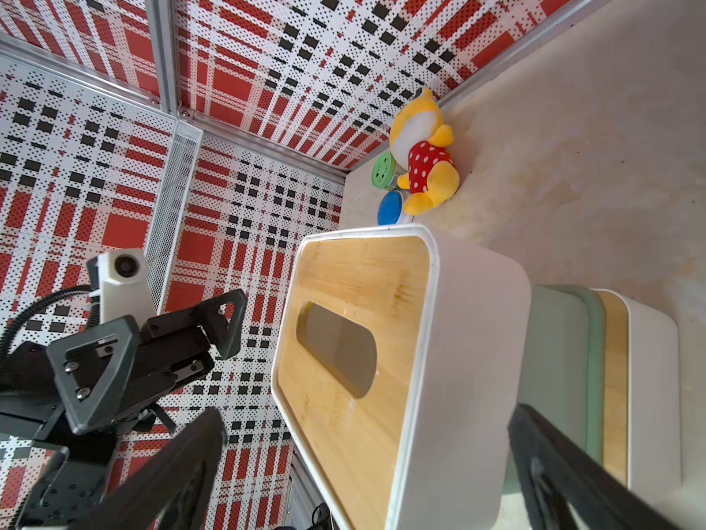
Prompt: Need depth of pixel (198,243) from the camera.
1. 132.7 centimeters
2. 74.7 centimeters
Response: 2

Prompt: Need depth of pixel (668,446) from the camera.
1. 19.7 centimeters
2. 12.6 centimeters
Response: 1

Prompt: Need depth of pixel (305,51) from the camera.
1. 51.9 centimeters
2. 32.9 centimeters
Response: 1

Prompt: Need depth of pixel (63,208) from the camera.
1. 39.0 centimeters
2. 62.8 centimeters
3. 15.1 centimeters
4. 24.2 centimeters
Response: 2

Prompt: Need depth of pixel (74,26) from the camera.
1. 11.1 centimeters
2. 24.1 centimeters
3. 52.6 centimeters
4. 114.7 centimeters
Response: 3

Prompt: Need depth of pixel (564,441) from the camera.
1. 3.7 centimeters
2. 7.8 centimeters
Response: 2

